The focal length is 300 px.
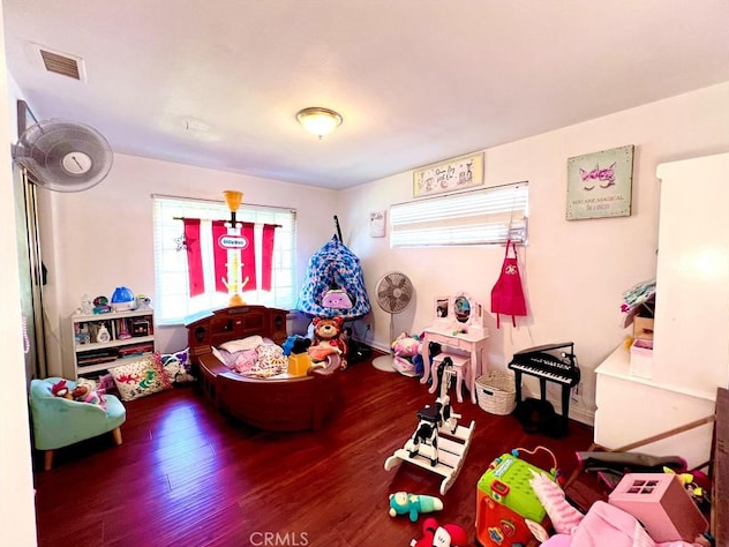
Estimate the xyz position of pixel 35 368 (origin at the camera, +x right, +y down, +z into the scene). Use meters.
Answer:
(-2.64, 0.76, 2.43)

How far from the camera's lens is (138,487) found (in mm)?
1765

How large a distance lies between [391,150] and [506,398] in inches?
96.8

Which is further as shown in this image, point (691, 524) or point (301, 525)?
point (301, 525)

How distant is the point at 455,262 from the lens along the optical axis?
324cm

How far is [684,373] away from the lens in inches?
62.7

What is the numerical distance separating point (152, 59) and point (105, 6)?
338 millimetres

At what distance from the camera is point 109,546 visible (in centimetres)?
141

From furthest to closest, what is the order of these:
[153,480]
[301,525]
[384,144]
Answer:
[384,144], [153,480], [301,525]

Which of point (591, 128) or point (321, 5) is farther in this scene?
point (591, 128)

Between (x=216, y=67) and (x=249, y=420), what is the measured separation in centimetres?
236

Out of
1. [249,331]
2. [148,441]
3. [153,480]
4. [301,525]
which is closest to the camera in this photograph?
[301,525]

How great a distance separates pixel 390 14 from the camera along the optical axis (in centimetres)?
127

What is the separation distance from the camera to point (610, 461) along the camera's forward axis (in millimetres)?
1542

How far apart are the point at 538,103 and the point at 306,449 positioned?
2849 millimetres

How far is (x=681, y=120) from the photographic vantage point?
1.93 metres

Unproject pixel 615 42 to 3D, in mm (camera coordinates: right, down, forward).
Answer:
(1197, -1103, 1432)

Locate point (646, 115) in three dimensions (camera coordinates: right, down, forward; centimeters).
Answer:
(192, -107, 205)

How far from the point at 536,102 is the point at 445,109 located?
591 mm

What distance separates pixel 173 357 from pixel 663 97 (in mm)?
4618

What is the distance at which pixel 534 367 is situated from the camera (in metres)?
2.38

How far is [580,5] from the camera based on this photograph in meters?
1.22
